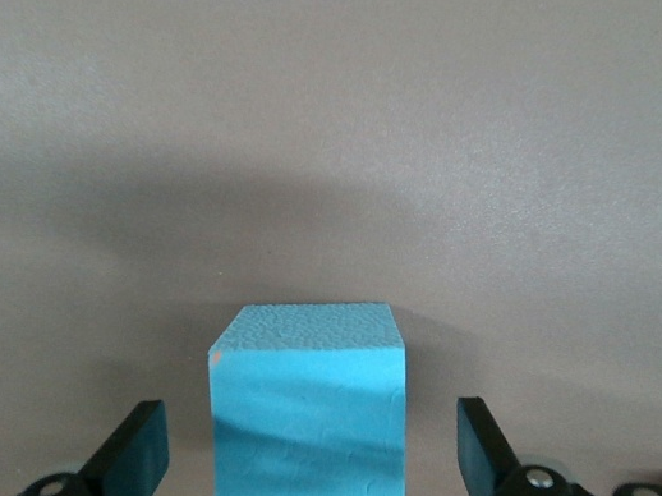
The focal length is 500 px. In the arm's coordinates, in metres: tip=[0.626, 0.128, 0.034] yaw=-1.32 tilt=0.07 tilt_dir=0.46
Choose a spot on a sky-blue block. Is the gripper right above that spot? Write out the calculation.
Sky-blue block: pixel (307, 377)
Going straight down, the gripper lands at: (312, 405)
Error right in the image ≈ 0.000 m
Error up in the image ≈ 0.017 m
Image right, in the arm's axes = (cos(yaw), sin(yaw)) = (cos(-1.32), sin(-1.32)) = (0.248, -0.969)
Image up, in the arm's axes = (-sin(yaw), cos(yaw)) = (0.969, 0.248)
Move = error right × image right + error up × image up = 0.000 × (0.248, -0.969) + 0.017 × (0.969, 0.248) = (0.016, 0.004) m
New position = tip + move = (0.626, 0.128) + (0.016, 0.004) = (0.642, 0.132) m
Distance to move = √(0.016² + 0.004²) = 0.016 m
Lined up (within 0.02 m)? 0.016 < 0.02, so yes
